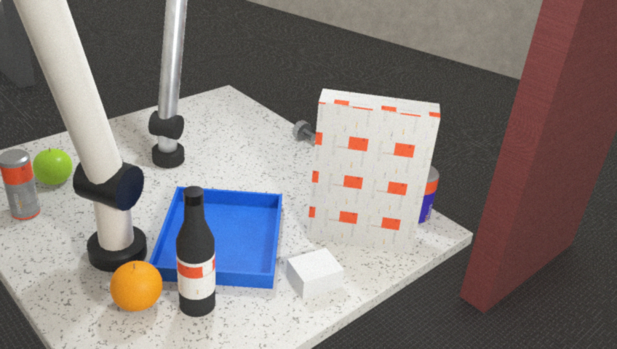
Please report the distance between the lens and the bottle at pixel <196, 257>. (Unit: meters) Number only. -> 0.94
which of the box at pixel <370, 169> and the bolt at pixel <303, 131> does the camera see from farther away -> bolt
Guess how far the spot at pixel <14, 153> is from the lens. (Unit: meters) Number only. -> 1.13
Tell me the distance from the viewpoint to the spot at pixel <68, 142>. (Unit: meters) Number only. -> 1.43
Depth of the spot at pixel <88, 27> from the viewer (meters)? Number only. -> 4.23
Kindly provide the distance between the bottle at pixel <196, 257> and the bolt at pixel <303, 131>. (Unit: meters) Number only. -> 0.63
